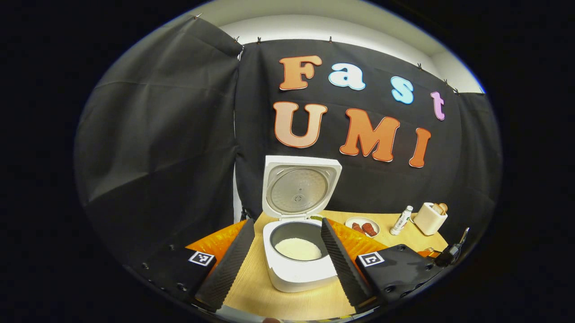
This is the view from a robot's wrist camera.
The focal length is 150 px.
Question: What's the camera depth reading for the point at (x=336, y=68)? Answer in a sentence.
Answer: The estimated depth of the point at (x=336, y=68) from the camera is 68.8 centimeters.

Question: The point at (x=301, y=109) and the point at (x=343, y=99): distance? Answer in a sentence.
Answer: distance from the point at (x=301, y=109) to the point at (x=343, y=99) is roughly 26.7 centimeters

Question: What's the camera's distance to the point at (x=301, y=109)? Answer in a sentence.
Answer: The distance from the camera to the point at (x=301, y=109) is 81.2 centimeters.

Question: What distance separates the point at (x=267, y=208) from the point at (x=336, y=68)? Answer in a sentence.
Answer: Going straight from the point at (x=267, y=208) to the point at (x=336, y=68) covers 97.0 centimeters.

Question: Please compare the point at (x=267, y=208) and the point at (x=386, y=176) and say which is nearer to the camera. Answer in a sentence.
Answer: Measured from the camera, the closer of the point at (x=267, y=208) and the point at (x=386, y=176) is the point at (x=267, y=208).

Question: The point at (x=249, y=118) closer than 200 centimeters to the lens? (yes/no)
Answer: Yes.

